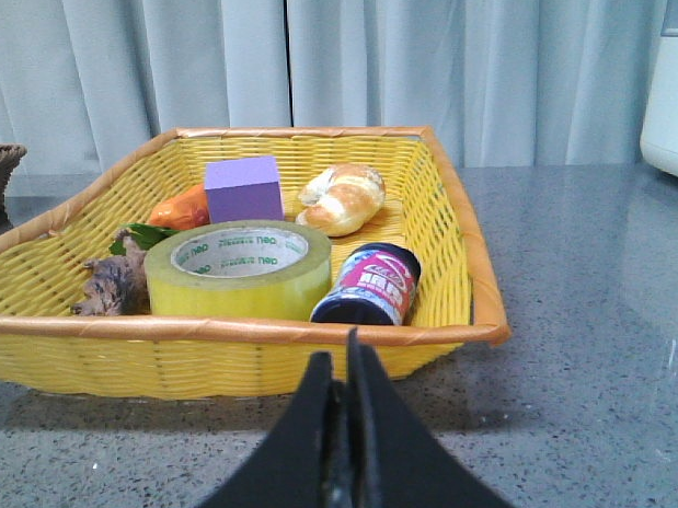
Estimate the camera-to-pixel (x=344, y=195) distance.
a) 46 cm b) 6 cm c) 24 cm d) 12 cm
a)
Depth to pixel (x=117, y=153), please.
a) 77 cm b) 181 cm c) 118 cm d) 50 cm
a)
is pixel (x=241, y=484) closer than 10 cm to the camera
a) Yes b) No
a)
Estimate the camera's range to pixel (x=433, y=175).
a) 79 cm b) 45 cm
b)
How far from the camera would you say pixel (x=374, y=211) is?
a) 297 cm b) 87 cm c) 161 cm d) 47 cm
d)
